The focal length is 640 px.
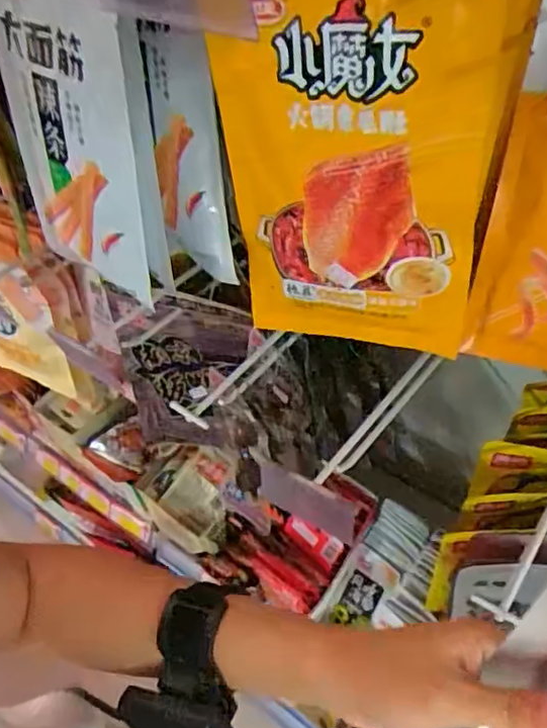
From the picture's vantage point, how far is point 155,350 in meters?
0.735

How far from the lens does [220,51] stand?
1.252 feet

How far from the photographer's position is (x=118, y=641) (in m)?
0.365

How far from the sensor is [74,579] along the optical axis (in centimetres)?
37.6

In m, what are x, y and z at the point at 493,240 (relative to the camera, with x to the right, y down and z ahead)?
(0.141, -0.079, 0.412)

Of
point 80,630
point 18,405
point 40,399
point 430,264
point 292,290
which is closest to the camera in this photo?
point 80,630

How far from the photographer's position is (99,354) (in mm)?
819

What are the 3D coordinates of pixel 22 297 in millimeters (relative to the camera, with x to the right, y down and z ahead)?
(-311, -81, 804)

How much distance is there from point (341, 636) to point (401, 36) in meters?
0.301

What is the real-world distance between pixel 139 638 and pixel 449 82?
352mm

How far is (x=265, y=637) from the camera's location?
32.0cm

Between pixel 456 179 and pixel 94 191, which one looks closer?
pixel 456 179

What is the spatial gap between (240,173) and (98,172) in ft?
0.296

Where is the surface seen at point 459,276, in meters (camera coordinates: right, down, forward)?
(0.121, -0.056, 0.415)

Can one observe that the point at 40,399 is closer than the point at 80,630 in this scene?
No

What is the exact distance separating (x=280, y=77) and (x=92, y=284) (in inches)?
19.71

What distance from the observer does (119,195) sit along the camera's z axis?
16.88 inches

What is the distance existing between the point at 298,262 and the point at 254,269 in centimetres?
4.2

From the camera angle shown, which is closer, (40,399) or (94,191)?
(94,191)

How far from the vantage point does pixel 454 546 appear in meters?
0.512

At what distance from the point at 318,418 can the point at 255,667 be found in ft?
1.283

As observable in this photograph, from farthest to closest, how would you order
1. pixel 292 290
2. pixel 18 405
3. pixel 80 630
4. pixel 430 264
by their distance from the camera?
pixel 18 405, pixel 292 290, pixel 430 264, pixel 80 630

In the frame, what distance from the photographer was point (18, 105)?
0.448 meters
